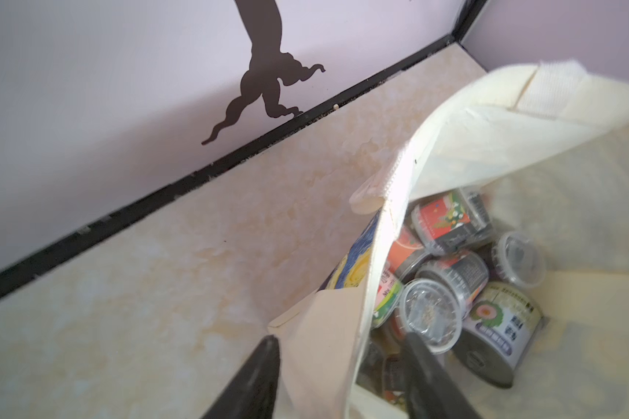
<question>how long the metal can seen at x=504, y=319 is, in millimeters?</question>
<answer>106 millimeters</answer>
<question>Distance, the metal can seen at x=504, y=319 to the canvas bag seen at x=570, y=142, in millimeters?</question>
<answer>181 millimeters</answer>
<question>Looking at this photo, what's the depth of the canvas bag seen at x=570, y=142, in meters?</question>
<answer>0.23 meters</answer>
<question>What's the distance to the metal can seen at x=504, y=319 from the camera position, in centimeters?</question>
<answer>27 centimeters</answer>
